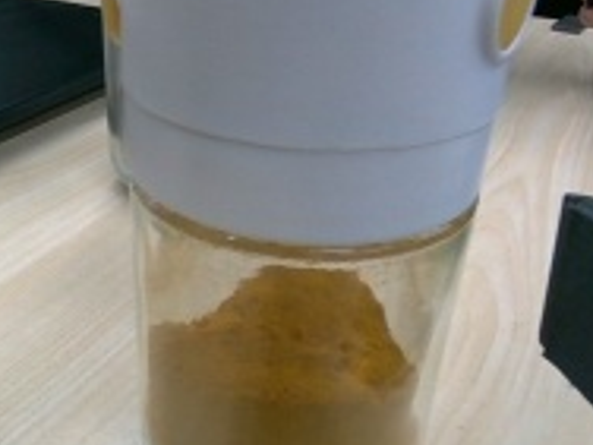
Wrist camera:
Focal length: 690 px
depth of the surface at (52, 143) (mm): 330
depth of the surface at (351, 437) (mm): 129
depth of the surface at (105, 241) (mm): 259
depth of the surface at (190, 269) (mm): 115
